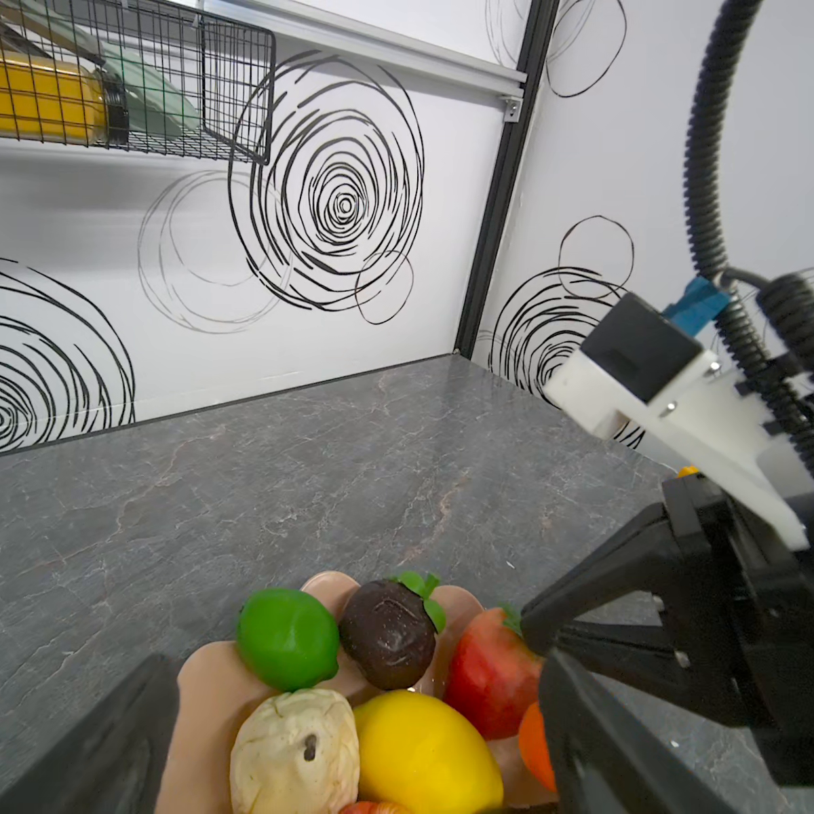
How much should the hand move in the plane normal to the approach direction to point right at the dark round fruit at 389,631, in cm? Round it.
right: 2, down: 14

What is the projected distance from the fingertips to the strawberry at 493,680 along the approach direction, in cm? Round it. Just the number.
10

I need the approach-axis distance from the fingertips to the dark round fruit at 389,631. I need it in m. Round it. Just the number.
0.12

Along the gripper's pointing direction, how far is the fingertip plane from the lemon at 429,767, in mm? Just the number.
70

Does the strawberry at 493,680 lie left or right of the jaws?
right

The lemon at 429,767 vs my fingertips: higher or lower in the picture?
lower

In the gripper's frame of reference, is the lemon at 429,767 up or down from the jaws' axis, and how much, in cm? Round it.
down: 17

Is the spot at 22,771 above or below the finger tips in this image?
below

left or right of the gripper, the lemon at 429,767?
right

